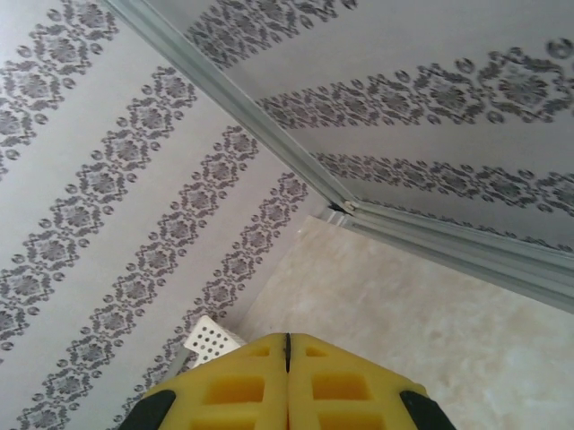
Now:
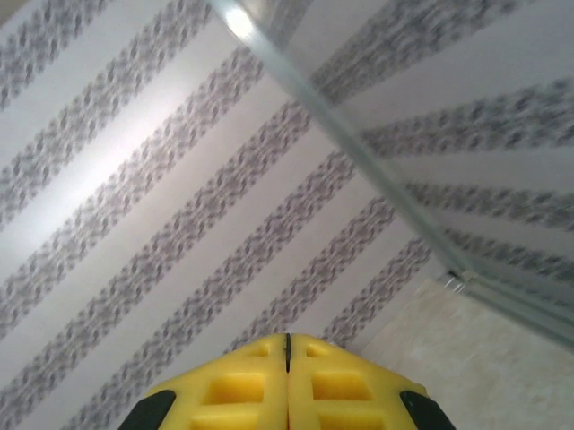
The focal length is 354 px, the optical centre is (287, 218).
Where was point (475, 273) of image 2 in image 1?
[357, 202]
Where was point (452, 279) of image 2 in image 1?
[334, 213]
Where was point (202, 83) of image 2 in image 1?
out of view
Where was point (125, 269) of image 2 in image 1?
out of view
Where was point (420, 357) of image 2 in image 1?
[308, 310]
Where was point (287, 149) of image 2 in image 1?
[89, 66]
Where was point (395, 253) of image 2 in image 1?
[266, 192]
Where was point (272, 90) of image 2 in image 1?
out of view
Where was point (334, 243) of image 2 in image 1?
[186, 192]
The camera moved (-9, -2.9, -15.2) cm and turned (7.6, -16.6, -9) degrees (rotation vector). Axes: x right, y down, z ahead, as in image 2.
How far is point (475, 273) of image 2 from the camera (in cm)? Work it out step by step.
Match in image 1: (357, 202)
Lens distortion: small
Corrected for the turn = (357, 202) rotated by (-7.6, 16.6, 9) degrees = (472, 271)
Shift in x = 472 - 475 = -3 px, too small to triangulate
Depth by eye: about 75.3 cm
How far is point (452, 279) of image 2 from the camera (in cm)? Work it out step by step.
Match in image 1: (334, 213)
Lens distortion: small
Corrected for the turn = (334, 213) rotated by (-7.6, 16.6, 9) degrees = (443, 279)
Shift in x = 443 - 452 = -9 px, too small to triangulate
Depth by eye: about 77.4 cm
